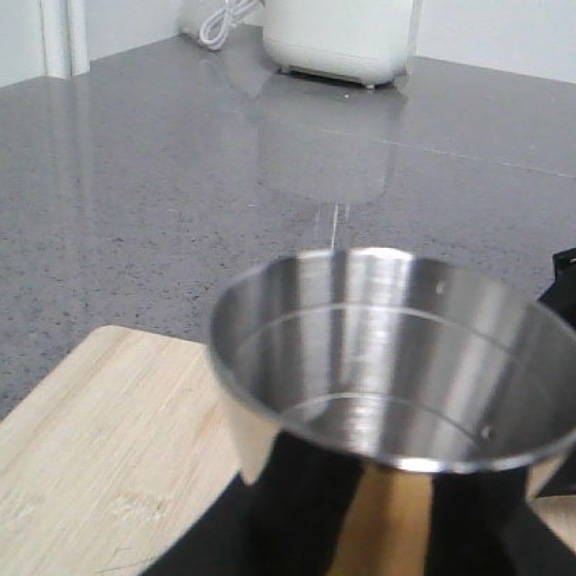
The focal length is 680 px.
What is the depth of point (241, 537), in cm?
8.9
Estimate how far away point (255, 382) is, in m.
0.096
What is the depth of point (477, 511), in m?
0.077
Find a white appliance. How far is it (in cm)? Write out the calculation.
Location: (351, 40)
Edges: (265, 43), (414, 43)
Apparent size = 414 - 265 = 149 px
Actual size ~ 20.3 cm
Distance from the camera = focal length * actual size / apparent size = 680 * 20.3 / 149 = 92.6 cm
